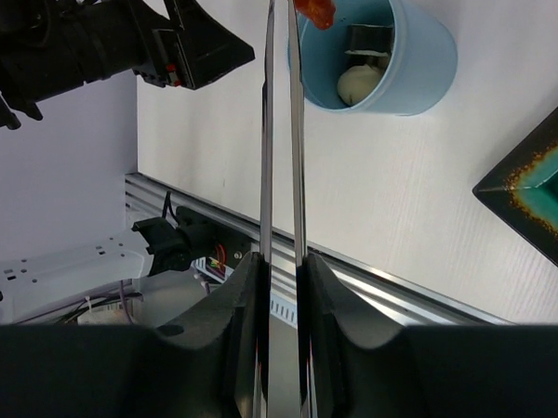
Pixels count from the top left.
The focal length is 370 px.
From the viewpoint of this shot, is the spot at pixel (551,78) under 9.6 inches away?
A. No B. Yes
A
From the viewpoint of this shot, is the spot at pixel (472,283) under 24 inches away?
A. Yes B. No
A
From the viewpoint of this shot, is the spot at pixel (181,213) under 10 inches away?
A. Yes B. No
B
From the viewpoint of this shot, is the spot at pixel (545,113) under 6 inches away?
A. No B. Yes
A
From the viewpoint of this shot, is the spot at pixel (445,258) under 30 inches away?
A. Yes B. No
A
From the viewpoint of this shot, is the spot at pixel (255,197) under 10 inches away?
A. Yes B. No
B
